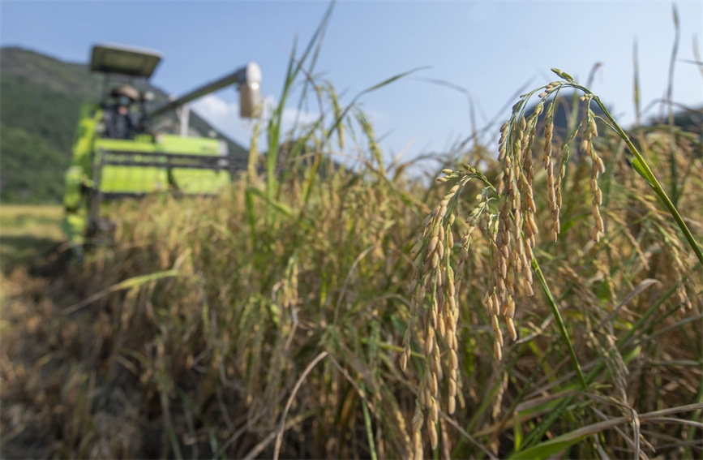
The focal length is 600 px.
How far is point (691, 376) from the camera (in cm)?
39.5
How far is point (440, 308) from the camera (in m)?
0.285
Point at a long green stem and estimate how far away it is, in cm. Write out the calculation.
Pixel: (559, 322)
Endpoints: (533, 259), (587, 389)
Size in the image = sqrt((587 - 533)^2 + (389 - 259)^2) = 141 px
True size: about 7.5 cm
Depth = focal length * true size / size in the image = 600 * 7.5 / 141 = 31.9 cm
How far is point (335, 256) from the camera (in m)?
0.433
